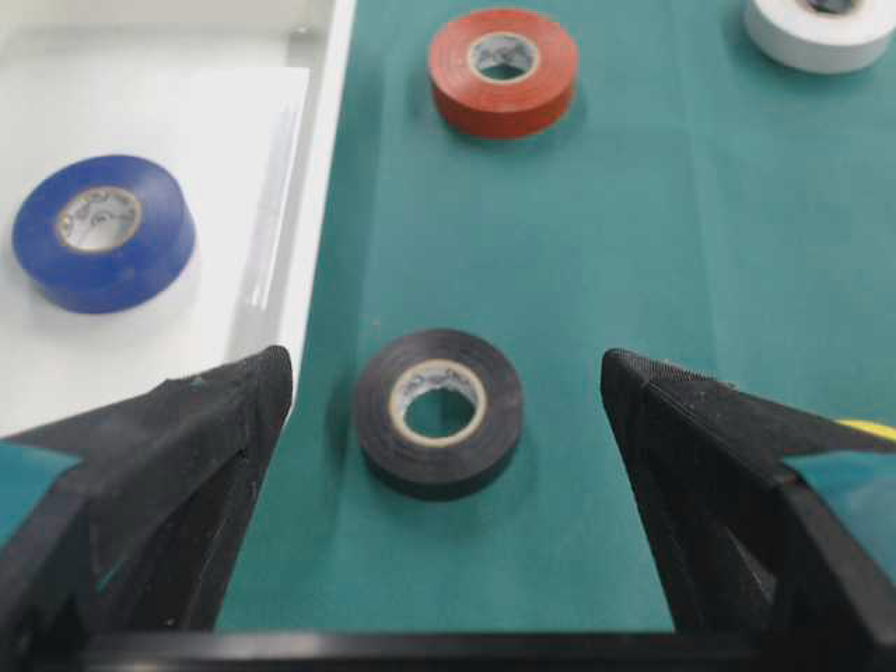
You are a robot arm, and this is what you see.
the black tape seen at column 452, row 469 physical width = 6 cm
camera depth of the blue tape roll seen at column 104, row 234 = 41 cm
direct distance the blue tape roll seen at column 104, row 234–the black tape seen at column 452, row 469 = 20 cm
